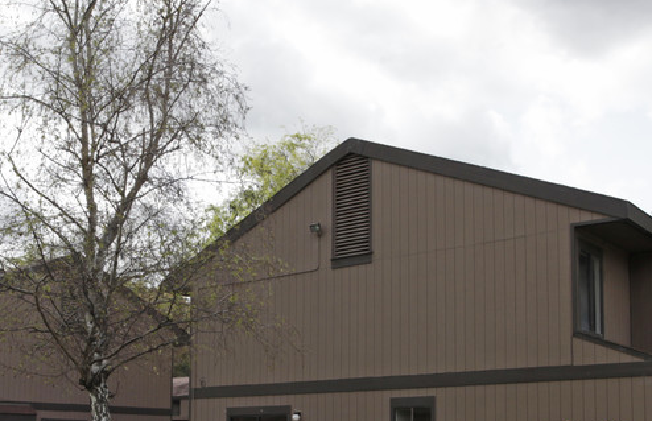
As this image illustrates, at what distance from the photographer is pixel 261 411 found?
63.8ft

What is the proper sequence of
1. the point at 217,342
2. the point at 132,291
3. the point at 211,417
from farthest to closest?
the point at 211,417 → the point at 217,342 → the point at 132,291

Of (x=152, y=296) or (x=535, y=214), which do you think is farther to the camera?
(x=535, y=214)

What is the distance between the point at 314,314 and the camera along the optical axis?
19214mm

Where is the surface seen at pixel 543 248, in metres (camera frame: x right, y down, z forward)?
(3.63, 0.68, 16.53)

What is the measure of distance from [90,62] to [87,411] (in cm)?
1769

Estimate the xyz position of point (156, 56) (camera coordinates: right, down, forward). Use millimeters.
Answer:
(-1985, -1786, 11089)

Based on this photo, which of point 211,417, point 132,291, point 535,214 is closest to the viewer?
point 132,291

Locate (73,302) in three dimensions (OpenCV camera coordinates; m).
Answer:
(-2.88, 1.04, 10.50)

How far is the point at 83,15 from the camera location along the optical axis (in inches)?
438

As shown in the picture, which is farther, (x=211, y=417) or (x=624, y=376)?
(x=211, y=417)

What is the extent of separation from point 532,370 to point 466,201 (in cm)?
334

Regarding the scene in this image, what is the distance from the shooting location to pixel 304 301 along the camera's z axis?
19.5 m

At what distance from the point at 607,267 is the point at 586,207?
1.88 meters

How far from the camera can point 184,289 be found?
10848 mm

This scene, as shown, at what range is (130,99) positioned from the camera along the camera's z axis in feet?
35.9

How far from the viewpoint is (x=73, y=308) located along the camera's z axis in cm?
1055

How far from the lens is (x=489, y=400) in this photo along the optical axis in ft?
54.2

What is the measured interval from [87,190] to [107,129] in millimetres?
736

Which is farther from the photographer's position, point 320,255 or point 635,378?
point 320,255

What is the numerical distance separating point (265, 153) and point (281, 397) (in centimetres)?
2284

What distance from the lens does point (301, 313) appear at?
19405mm

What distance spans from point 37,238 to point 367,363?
9.23 m
